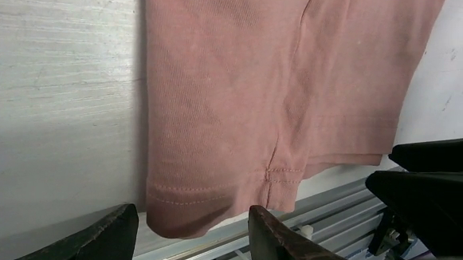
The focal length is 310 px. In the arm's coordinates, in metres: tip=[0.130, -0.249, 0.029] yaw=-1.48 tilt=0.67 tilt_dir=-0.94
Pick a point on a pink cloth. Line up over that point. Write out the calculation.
Pink cloth: pixel (280, 79)
Where the gripper would land: (190, 211)
Offset right in the picture ≈ 0.054 m
Offset up in the picture ≈ 0.053 m
Picture right, in the arm's axes = (cos(yaw), sin(yaw)) = (cos(-1.48), sin(-1.48)) = (0.091, -0.996)
Picture up, in the arm's axes = (-sin(yaw), cos(yaw)) = (0.996, 0.091)
Move = offset right × picture right + offset up × picture up = 0.054 × (0.091, -0.996) + 0.053 × (0.996, 0.091) = (0.058, -0.049) m
Goal = tip + move = (0.130, -0.249) + (0.058, -0.049) = (0.188, -0.298) m
Length of the move = √(0.058² + (-0.049)²) = 0.076 m
Lined up before moving (within 0.02 m)? 0.076 ≥ 0.02, so no
